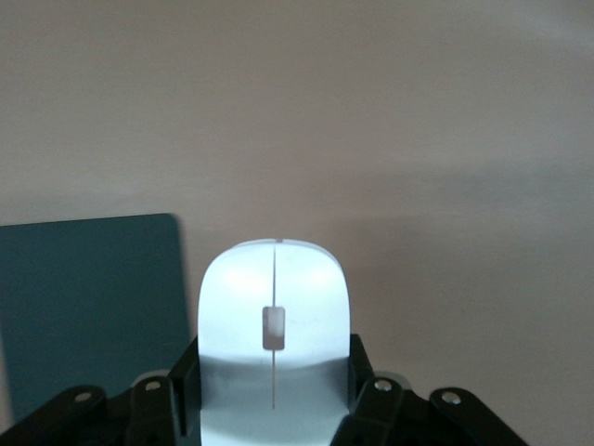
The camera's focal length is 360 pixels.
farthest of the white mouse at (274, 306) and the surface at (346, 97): the surface at (346, 97)
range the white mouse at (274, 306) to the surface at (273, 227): 16.2 cm
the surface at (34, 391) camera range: 29.8 cm
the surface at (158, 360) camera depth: 29.5 cm
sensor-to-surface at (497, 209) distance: 28.5 cm
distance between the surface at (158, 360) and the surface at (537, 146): 35.0 cm
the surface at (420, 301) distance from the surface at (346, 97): 17.3 cm
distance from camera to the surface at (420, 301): 29.2 cm
